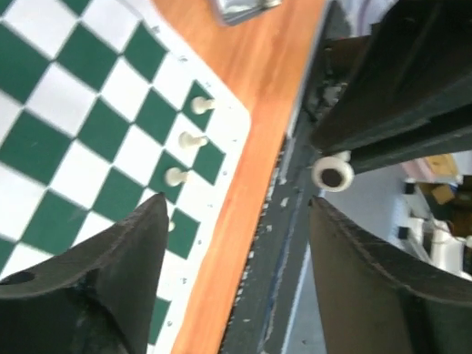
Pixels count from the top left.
Input: Is the pawn at pixel 190,142 still farther away than 40 cm along the line the tool tip is pointing?
1) No
2) Yes
Output: 1)
Input: The board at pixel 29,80: how far in front of the fingers, along the direction the hand points?
1) 17.5 cm
2) 11.1 cm
3) 7.0 cm
Output: 2)
Input: Relative to where the hand is now, is the board left or right?
1) left
2) right
Output: 1)
Input: State whether the pawn at pixel 190,142 appears left or right of the gripper.
1) left
2) right
Output: 1)
